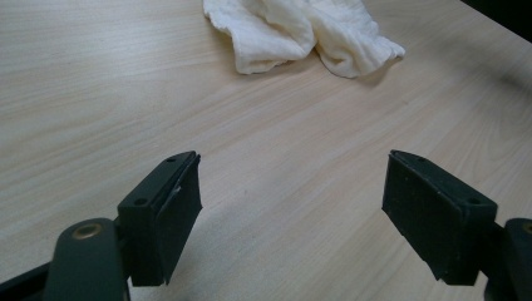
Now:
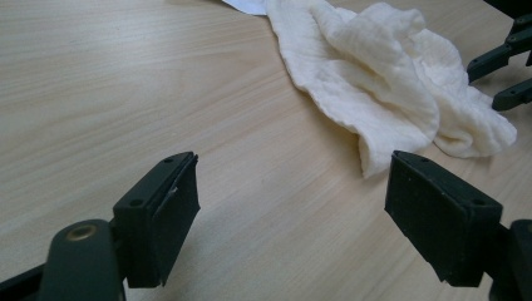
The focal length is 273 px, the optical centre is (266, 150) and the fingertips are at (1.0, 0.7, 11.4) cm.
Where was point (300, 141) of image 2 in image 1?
[284, 150]
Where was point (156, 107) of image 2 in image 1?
[138, 118]
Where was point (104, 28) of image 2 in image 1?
[88, 40]
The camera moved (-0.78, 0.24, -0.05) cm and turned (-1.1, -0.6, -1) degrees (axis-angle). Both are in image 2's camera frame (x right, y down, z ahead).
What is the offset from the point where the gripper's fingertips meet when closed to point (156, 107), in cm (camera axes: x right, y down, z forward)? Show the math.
In image 1: (138, 118)
Lens distortion: small
Corrected for the turn = (138, 118) rotated by (1.1, 0.6, 1) degrees = (142, 111)
Shift in x = 142 - 156 = -14 px
Pixels from centre = 142 - 266 = -124 px
Depth = (focal length · move right - pixels from centre · move ahead) / shift = (273 · (-0.78) - (-124) · (-0.05)) / (-14) = (-212.94 - 6.2) / (-14) = -219.14 / (-14) = 15.7 cm
Right of the camera = (x - centre x) · depth / focal length = (156 - 266) · 15.7 / 273 = -6.3 cm
Down from the camera = (y - centre y) · depth / focal length = (107 - 150) · 15.7 / 273 = -2.5 cm
From the fingertips = (right, down, depth) - fingertips = (-6.3, -2.5, 15.7) - (1.0, 0.7, 11.4) = (-7.3, -3.2, 4.3) cm
Would the fingertips close on that exact spot? no
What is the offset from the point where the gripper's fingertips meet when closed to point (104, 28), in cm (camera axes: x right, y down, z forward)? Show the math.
In image 1: (88, 40)
Lens distortion: small, but the point shifts too little to triangulate reliably
Depth ≈ 18.5 cm
Right of the camera ≈ -11.1 cm
Down from the camera ≈ -8.4 cm
From the fingertips = (right, down, depth) - fingertips = (-11.1, -8.4, 18.5) - (1.0, 0.7, 11.4) = (-12.1, -9.1, 7.1) cm
Would the fingertips close on that exact spot? no
